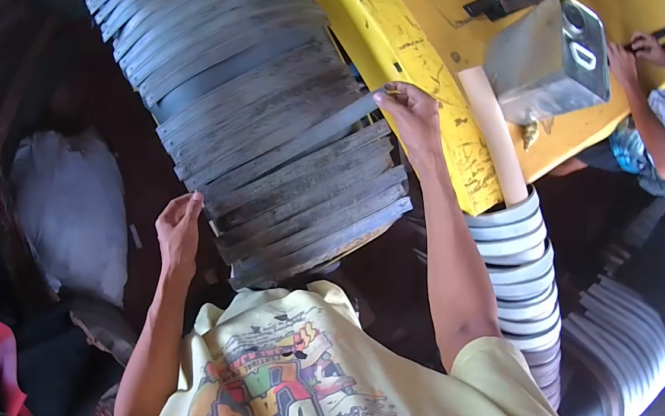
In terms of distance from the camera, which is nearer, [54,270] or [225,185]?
[225,185]

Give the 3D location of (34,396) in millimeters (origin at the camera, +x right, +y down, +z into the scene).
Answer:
(-605, 384, 486)

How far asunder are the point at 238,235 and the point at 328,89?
10.91 inches

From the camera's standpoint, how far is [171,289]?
441 mm

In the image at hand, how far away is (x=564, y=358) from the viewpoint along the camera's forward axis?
2.828ft

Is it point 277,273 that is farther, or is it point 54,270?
point 54,270

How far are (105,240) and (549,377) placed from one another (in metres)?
1.394

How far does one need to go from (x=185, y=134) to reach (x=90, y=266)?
865 millimetres

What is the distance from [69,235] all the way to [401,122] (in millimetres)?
1163

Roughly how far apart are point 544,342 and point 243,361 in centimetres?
63.1

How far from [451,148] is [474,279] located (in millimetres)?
275

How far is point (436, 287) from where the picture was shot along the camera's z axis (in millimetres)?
440

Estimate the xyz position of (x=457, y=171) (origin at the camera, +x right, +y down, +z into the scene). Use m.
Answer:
(0.218, -0.065, 0.608)

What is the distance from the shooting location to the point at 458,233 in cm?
43.3

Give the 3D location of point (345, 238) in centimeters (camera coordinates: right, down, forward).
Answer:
(2.1, 5.0, 60.3)

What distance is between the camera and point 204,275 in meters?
1.259

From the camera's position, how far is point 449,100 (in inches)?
23.73

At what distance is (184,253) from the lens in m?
0.466

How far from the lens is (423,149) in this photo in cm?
46.1

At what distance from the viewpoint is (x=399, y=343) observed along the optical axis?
1.461 meters
